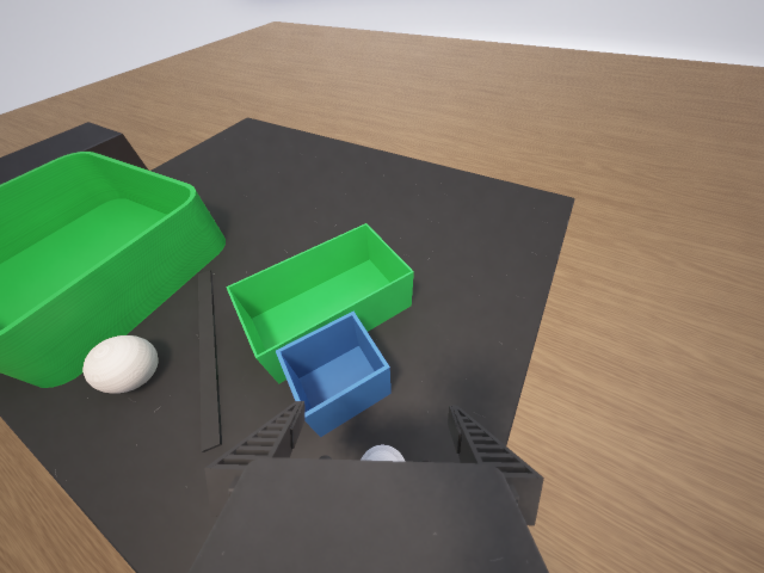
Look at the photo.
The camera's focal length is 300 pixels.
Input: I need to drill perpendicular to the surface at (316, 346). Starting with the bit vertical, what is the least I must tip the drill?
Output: 90 deg.
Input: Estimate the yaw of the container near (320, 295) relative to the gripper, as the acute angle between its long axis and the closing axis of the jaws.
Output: 35 deg.
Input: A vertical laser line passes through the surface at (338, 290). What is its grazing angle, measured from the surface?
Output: 90 deg.
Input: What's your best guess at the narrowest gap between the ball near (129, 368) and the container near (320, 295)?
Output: 9.3 cm.
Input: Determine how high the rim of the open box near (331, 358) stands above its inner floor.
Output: 6.3 cm.
